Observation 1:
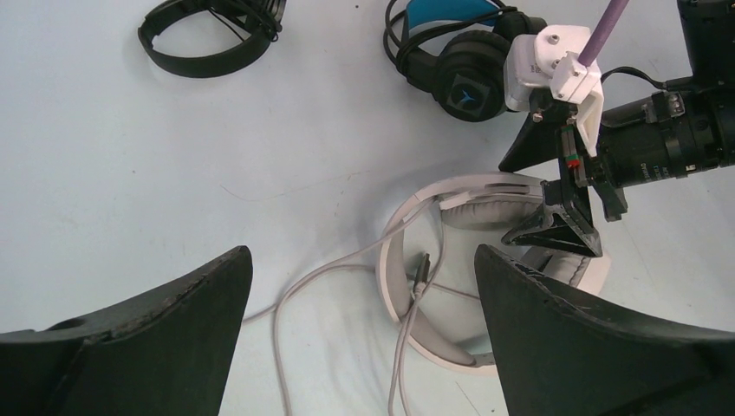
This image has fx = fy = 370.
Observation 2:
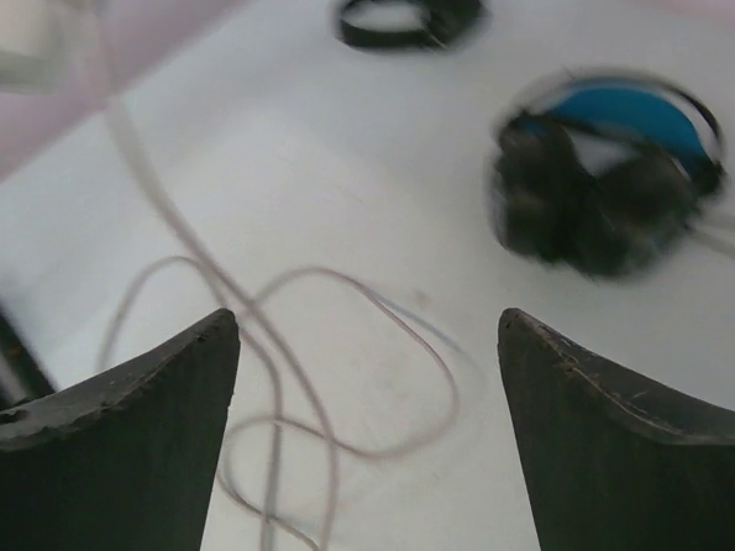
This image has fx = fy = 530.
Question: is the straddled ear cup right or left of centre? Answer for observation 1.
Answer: right

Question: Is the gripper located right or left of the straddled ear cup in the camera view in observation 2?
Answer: left

